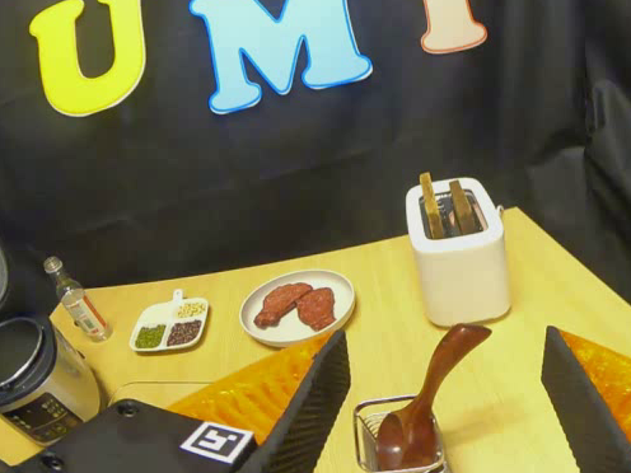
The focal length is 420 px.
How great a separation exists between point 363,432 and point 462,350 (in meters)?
0.15

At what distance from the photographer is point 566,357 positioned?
10.9 centimetres

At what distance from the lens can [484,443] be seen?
14.27 inches

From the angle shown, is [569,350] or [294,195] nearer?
[569,350]

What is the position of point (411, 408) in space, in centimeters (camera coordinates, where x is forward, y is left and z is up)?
(33.7, -7.3, -18.1)

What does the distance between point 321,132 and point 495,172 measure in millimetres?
468

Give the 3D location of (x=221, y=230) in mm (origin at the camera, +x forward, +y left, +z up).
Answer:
(958, 224, 9)

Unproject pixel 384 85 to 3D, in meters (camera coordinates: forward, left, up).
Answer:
(0.847, -0.144, 0.380)

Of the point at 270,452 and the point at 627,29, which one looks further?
the point at 627,29

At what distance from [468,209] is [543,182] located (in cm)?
60.9

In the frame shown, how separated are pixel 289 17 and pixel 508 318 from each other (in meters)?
0.78

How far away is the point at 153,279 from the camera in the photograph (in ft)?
3.26

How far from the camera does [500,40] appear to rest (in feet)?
2.66

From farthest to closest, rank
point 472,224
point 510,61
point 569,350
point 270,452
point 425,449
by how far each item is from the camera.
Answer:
point 510,61, point 472,224, point 425,449, point 569,350, point 270,452

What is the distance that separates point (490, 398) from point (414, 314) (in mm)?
220

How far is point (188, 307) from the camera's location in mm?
787

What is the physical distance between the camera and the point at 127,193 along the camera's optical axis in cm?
89.5

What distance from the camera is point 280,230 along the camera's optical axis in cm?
97.2

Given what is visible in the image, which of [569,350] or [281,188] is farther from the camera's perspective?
[281,188]

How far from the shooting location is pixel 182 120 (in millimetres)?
841

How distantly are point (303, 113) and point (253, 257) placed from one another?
0.40 meters

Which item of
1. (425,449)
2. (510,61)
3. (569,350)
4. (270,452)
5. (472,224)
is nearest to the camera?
(270,452)

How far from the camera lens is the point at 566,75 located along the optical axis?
79.3 cm
